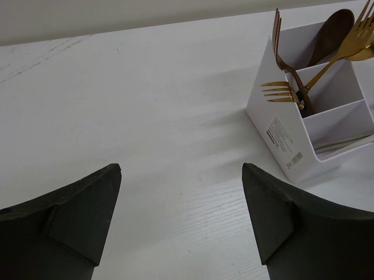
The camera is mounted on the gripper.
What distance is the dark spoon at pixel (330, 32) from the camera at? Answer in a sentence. The camera is 27.6 centimetres from the dark spoon at pixel (330, 32).
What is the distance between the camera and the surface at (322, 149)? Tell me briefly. 28.4 centimetres or so.
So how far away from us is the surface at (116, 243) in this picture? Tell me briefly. Around 26.5 centimetres.
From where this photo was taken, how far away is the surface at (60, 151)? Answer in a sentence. That's 32.3 centimetres.
